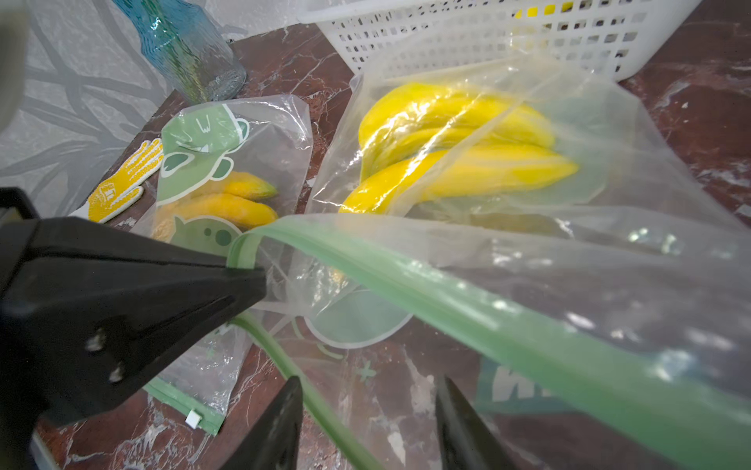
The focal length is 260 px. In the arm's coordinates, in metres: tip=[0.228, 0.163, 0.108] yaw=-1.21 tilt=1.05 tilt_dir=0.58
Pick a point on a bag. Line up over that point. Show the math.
Bag: at (238, 145)
Going straight down, the gripper lands at: (423, 398)
Gap right in the image ≈ -0.172 m
Gap up in the image ≈ 0.230 m
Image right, in the arm's axes = (cos(yaw), sin(yaw)) = (cos(-1.21), sin(-1.21)) = (0.353, -0.936)
Image up, in the arm's axes = (-sin(yaw), cos(yaw)) = (0.936, 0.353)
Move = gap right · image right + gap up · image up = -0.172 · (0.353, -0.936) + 0.230 · (0.936, 0.353) = (0.155, 0.242) m
Goal = tip + move = (0.228, 0.163) + (0.155, 0.242) = (0.383, 0.405) m
Length of the move = √(0.155² + 0.242²) = 0.287 m
Already lined up (within 0.02 m)? 0.287 ≥ 0.02, so no
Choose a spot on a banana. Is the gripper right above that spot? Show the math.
Banana: at (418, 106)
Going straight down, the gripper lands at: (423, 398)
Gap right in the image ≈ 0.029 m
Gap up in the image ≈ 0.184 m
Image right, in the arm's axes = (cos(yaw), sin(yaw)) = (cos(-1.21), sin(-1.21)) = (0.353, -0.936)
Image up, in the arm's axes = (-sin(yaw), cos(yaw)) = (0.936, 0.353)
Move = gap right · image right + gap up · image up = 0.029 · (0.353, -0.936) + 0.184 · (0.936, 0.353) = (0.182, 0.038) m
Goal = tip + move = (0.228, 0.163) + (0.182, 0.038) = (0.410, 0.201) m
Length of the move = √(0.182² + 0.038²) = 0.186 m
Lined up (within 0.02 m)? 0.186 ≥ 0.02, so no
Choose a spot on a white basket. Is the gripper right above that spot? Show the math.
White basket: at (614, 33)
Going straight down, the gripper lands at: (423, 398)
Gap right in the image ≈ 0.169 m
Gap up in the image ≈ 0.210 m
Image right, in the arm's axes = (cos(yaw), sin(yaw)) = (cos(-1.21), sin(-1.21)) = (0.353, -0.936)
Image up, in the arm's axes = (-sin(yaw), cos(yaw)) = (0.936, 0.353)
Move = gap right · image right + gap up · image up = 0.169 · (0.353, -0.936) + 0.210 · (0.936, 0.353) = (0.256, -0.084) m
Goal = tip + move = (0.228, 0.163) + (0.256, -0.084) = (0.484, 0.079) m
Length of the move = √(0.256² + (-0.084)²) = 0.269 m
Lined up (within 0.02 m)? 0.269 ≥ 0.02, so no
